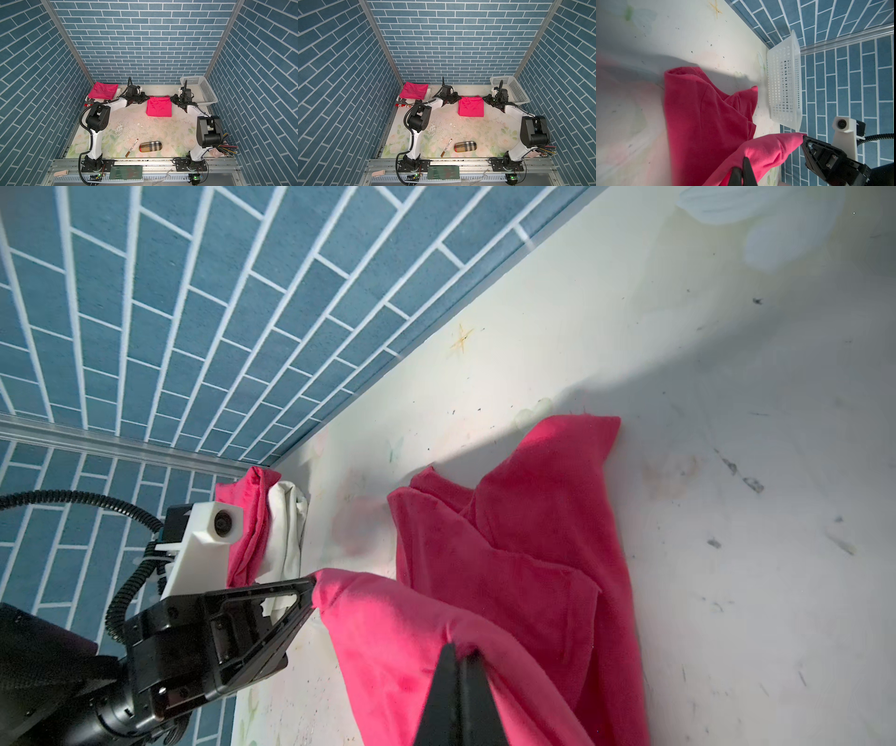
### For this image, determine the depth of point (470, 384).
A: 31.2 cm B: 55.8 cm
A

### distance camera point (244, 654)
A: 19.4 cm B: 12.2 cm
A

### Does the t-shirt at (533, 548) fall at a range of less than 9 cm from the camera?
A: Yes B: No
B

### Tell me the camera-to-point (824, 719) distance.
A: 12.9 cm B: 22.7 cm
A

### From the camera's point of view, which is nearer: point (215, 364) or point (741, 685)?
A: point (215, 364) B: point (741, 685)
B

